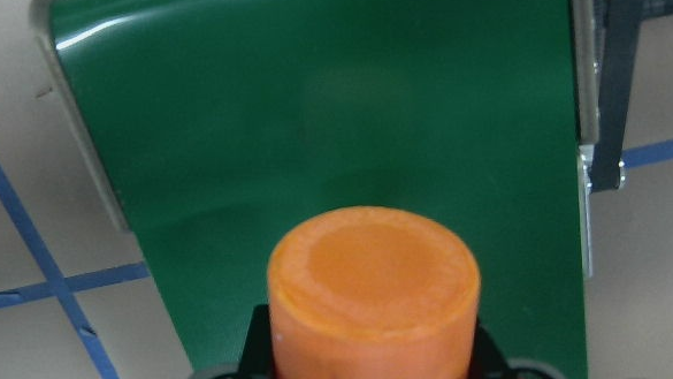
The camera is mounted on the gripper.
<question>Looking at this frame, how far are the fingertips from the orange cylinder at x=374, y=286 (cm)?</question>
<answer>4.1 cm</answer>
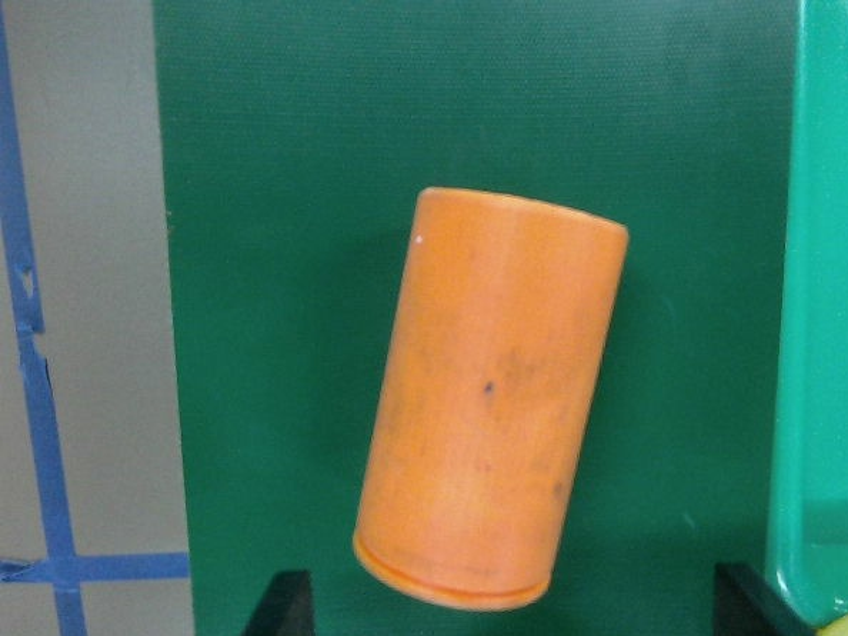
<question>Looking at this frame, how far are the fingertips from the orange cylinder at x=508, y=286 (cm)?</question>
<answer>7.7 cm</answer>
